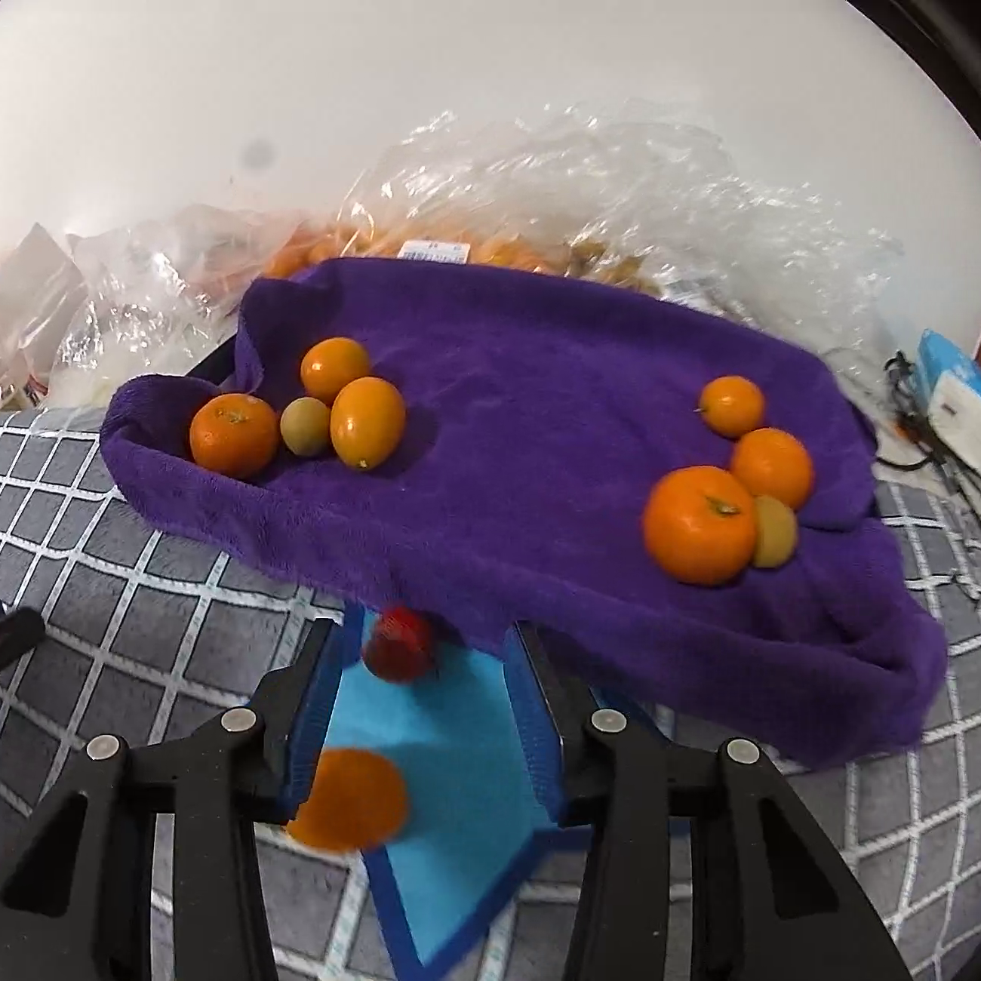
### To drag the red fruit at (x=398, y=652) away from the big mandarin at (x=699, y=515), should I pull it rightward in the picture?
no

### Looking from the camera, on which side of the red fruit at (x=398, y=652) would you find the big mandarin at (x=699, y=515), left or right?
right

